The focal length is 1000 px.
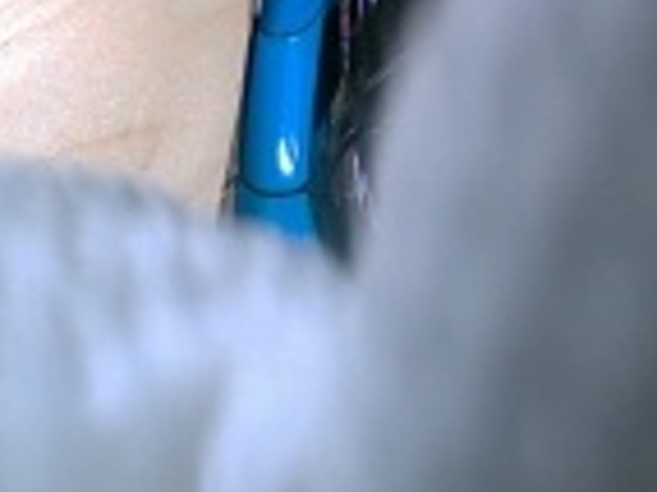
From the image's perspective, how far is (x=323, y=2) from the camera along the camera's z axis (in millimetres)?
115

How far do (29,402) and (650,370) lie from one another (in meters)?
0.031

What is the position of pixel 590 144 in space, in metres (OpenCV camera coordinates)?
(0.012, -0.005, 0.045)

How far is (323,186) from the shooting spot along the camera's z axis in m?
0.102

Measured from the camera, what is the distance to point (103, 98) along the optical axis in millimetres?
147

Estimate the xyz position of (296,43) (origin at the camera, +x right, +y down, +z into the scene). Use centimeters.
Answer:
(-0.3, -2.2, 11.3)

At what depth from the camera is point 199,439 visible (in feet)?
0.169

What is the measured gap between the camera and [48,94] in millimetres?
149

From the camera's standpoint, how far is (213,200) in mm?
134

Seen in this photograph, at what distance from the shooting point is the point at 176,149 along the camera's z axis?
0.459 ft

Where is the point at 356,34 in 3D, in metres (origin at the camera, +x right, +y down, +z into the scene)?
(0.003, -0.022, 0.110)

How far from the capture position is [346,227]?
0.322 ft

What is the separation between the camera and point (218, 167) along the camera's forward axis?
0.449 ft
